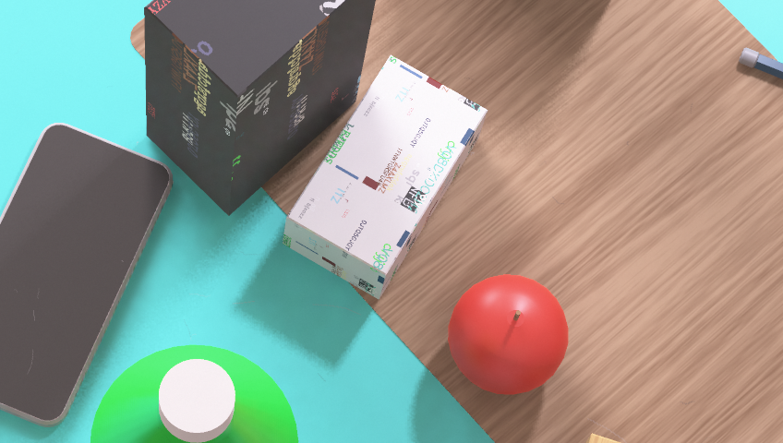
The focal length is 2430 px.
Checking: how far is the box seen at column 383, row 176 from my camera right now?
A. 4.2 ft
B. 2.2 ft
A
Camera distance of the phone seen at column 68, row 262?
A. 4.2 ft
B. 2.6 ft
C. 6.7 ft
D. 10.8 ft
A
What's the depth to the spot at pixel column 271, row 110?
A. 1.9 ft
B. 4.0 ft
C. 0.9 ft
B
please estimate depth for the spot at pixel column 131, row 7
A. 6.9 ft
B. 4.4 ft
B
